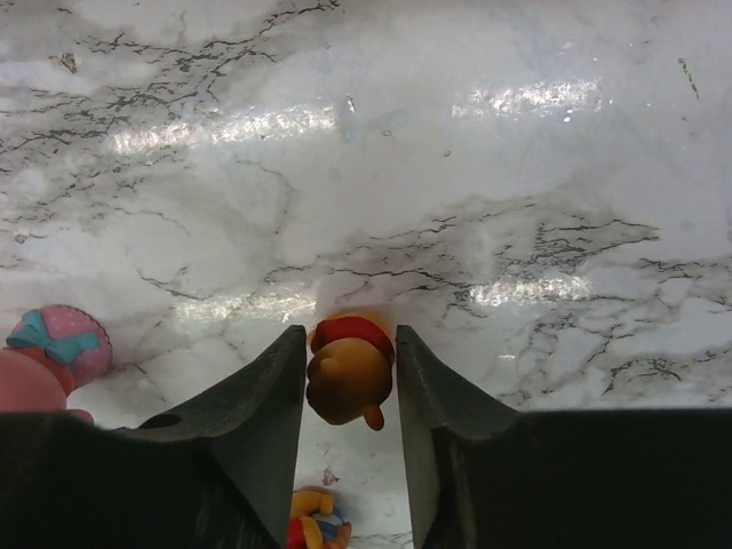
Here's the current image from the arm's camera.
the small orange bear at (351, 345) width (real) - 2.5 centimeters
the small orange bear at (351, 345) real-world length - 3.7 centimeters
depth of the small orange bear at (351, 345) - 13.7 centimeters
the small pink toy at (57, 351) z-depth - 16.2 centimeters
